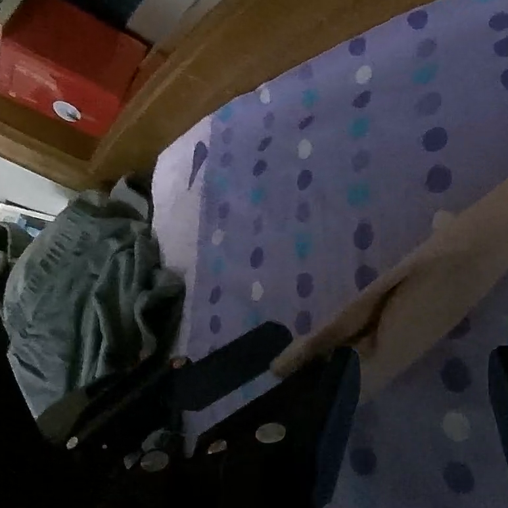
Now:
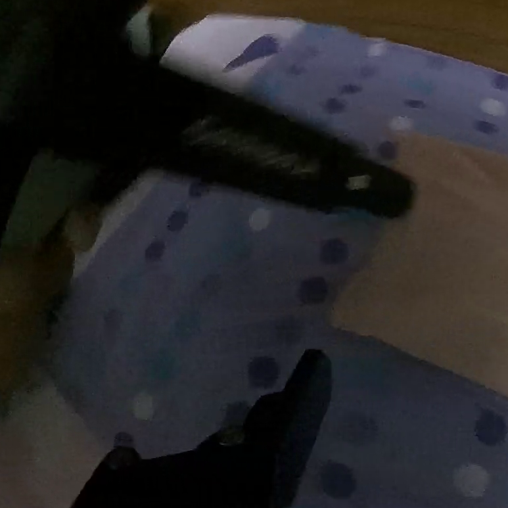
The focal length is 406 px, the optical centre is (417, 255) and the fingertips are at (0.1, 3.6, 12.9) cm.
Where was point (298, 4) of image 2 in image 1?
[210, 94]
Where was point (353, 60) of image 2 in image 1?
[255, 117]
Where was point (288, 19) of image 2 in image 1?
[203, 118]
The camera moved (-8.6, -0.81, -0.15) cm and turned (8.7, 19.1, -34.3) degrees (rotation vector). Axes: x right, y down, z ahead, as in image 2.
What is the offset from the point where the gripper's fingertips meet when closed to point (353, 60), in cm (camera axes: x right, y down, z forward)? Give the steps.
Match in image 1: (255, 117)
Lens distortion: large, but it has little effect on this depth
With the camera's turn undone = (255, 117) rotated by (-8.7, -19.1, 34.3) degrees = (203, 48)
Shift in x = 203 - 353 = -150 px
Pixels from centre = 203 - 417 = -214 px
Depth = (focal length * move right - pixels from centre * move ahead) / shift = (406 * (-8.6) - (-214) * (-0.15)) / (-150) = (-3491.6 - 32.1) / (-150) = -3523.7 / (-150) = 23.5 cm
Right of the camera ≈ -4.1 cm
Down from the camera ≈ -12.4 cm
Offset = (right, down, depth) - fingertips = (-4.1, -12.4, 23.5) - (0.1, 3.6, 12.9) = (-4.2, -16.0, 10.6) cm
Is that point where the fingertips would close? no
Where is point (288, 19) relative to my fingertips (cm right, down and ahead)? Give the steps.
Match in image 1: (203, 118)
Lens distortion: large, but it has little effect on this depth
With the camera's turn undone = (203, 118) rotated by (-8.7, -19.1, 34.3) degrees = (148, 7)
Shift in x = 148 - 288 = -140 px
Pixels from centre = 148 - 417 = -269 px
Depth = (focal length * move right - pixels from centre * move ahead) / shift = (406 * (-8.6) - (-269) * (-0.15)) / (-140) = (-3491.6 - 40.35) / (-140) = -3531.95 / (-140) = 25.2 cm
Right of the camera ≈ -9.5 cm
Down from the camera ≈ -17.5 cm
Offset = (right, down, depth) - fingertips = (-9.5, -17.5, 25.2) - (0.1, 3.6, 12.9) = (-9.6, -21.1, 12.3) cm
Is that point where the fingertips would close? no
